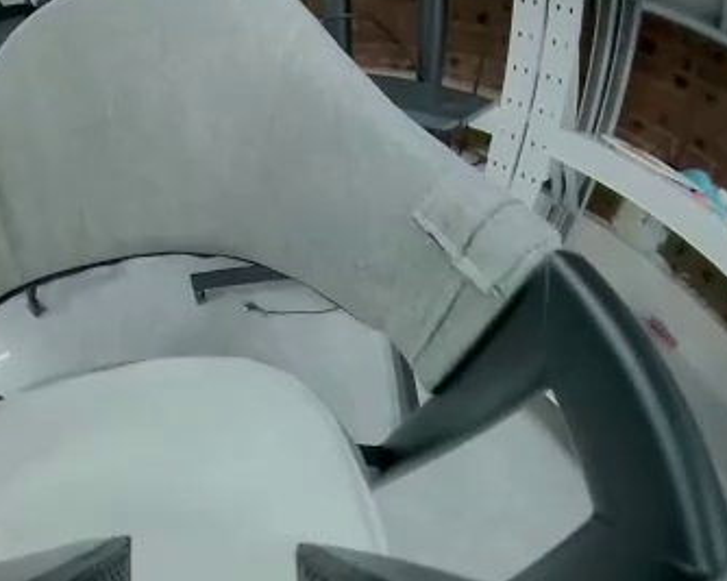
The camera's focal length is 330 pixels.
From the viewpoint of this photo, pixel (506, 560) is 0.64 meters away.
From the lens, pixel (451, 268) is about 0.16 meters away.
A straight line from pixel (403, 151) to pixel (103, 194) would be 0.24 meters long.
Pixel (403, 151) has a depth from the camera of 0.17 meters.
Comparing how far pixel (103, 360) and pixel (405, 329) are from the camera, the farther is pixel (103, 360).
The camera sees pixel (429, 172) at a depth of 0.16 meters.
